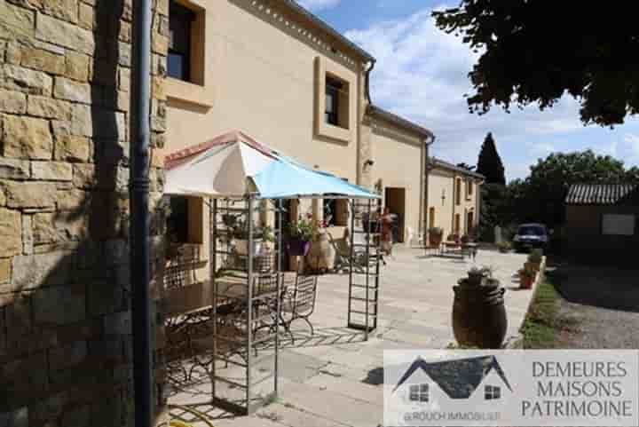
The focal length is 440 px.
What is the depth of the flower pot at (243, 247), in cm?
571.5
